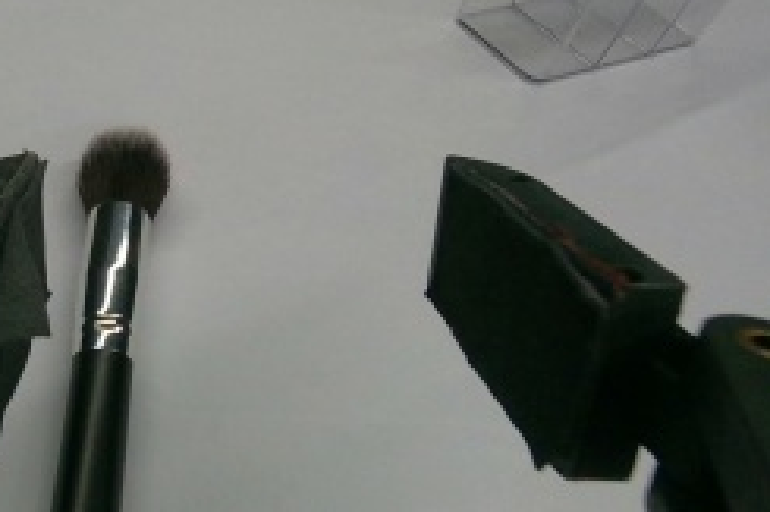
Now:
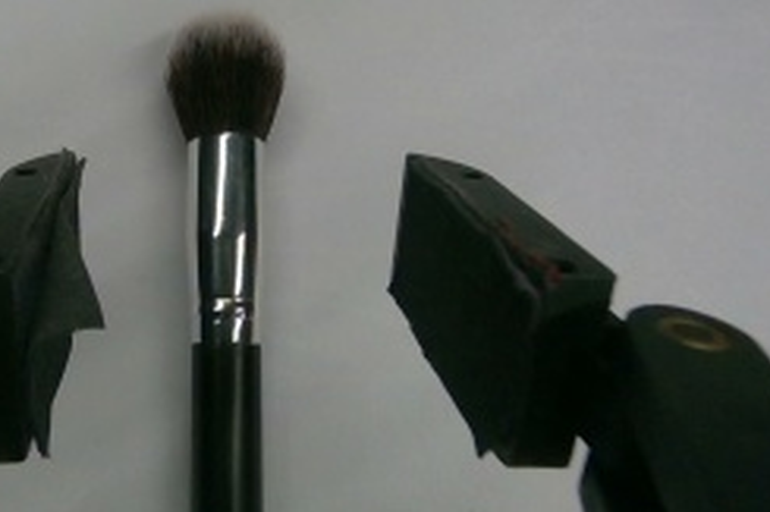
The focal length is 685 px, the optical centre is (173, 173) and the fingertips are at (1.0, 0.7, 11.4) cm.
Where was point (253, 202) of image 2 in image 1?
[136, 258]
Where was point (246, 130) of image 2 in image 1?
[137, 203]
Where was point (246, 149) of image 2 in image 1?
[135, 215]
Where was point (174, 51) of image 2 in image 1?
[85, 151]
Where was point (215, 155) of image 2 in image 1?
[110, 214]
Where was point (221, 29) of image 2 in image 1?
[122, 132]
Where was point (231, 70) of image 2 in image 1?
[126, 159]
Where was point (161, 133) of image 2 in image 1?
[69, 220]
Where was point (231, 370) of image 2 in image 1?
[105, 374]
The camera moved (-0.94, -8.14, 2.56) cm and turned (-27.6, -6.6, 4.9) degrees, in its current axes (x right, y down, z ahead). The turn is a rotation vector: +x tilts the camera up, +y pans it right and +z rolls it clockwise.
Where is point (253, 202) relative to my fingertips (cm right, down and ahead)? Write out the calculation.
Match in image 1: (136, 258)
Lens distortion: small
Without the rotation = (136, 258) rotated by (27.6, 6.6, -4.9) degrees = (210, -84)
Disparity in y = -84 − 202 = -286 px
Pixels from centre = -84 − 173 = -257 px
Depth = (focal length × move down − pixels from centre × move ahead) ÷ disparity = (685 × (-8.14) − (-257) × 2.56) ÷ (-286) = (-5575.9 − (-657.92)) ÷ (-286) = -4917.98 ÷ (-286) = 17.2 cm
Right of the camera = (x − centre x) × depth ÷ focal length = (253 − 173) × 17.2 ÷ 685 = 2.0 cm
Down from the camera = (y − centre y) × depth ÷ focal length = (202 − 173) × 17.2 ÷ 685 = 0.7 cm
From the fingertips = (right, down, depth) − fingertips = (2.0, 0.7, 17.2) − (1.0, 0.7, 11.4) = (1.0, 0.0, 5.8) cm
If I closed now, would that point be between the fingertips? no
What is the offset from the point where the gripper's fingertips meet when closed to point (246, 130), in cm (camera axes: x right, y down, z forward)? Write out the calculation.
Match in image 1: (137, 203)
Lens distortion: small
Without the rotation = (137, 203) rotated by (27.6, 6.6, -4.9) degrees = (205, -148)
Disparity in y = -148 − 130 = -278 px
Pixels from centre = -148 − 173 = -321 px
Depth = (focal length × move down − pixels from centre × move ahead) ÷ disparity = (685 × (-8.14) − (-321) × 2.56) ÷ (-278) = (-5575.9 − (-821.76)) ÷ (-278) = -4754.14 ÷ (-278) = 17.1 cm
Right of the camera = (x − centre x) × depth ÷ focal length = (246 − 173) × 17.1 ÷ 685 = 1.8 cm
Down from the camera = (y − centre y) × depth ÷ focal length = (130 − 173) × 17.1 ÷ 685 = -1.1 cm
From the fingertips = (right, down, depth) − fingertips = (1.8, -1.1, 17.1) − (1.0, 0.7, 11.4) = (0.8, -1.8, 5.7) cm
If I closed now, would that point be between the fingertips? no
